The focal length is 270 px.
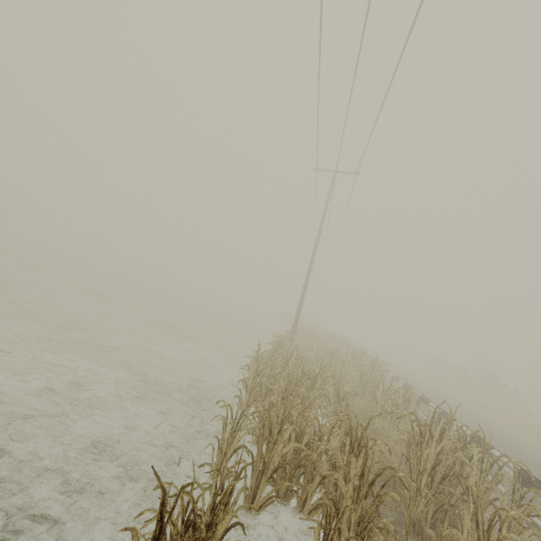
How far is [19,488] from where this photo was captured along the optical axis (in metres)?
3.41

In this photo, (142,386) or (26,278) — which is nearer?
(142,386)

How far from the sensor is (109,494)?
3.73 metres

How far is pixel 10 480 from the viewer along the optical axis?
3.46m

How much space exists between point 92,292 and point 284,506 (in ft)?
55.7

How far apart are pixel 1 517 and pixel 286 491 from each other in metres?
3.62

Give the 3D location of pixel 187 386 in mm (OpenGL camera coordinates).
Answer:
(-2453, -3424, -7969)

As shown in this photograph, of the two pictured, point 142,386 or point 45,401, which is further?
point 142,386

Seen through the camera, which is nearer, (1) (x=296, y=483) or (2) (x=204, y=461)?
(1) (x=296, y=483)

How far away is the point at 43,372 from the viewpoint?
6172 millimetres

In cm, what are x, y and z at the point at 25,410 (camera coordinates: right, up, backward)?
(-433, -248, -479)

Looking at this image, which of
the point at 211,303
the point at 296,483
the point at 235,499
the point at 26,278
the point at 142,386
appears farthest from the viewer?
the point at 211,303

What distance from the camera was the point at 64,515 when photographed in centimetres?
326

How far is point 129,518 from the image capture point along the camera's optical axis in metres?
3.49

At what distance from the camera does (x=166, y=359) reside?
9.57 metres

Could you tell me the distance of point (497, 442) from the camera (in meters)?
11.4

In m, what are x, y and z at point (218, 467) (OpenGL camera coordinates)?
(-0.83, -3.14, -4.32)

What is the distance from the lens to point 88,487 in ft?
12.2

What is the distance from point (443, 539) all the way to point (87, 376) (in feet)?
25.5

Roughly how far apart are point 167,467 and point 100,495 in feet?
3.63

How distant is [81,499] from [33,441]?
1.41 m

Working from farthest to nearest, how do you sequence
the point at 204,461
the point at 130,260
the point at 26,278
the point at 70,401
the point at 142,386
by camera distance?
the point at 130,260 → the point at 26,278 → the point at 142,386 → the point at 70,401 → the point at 204,461
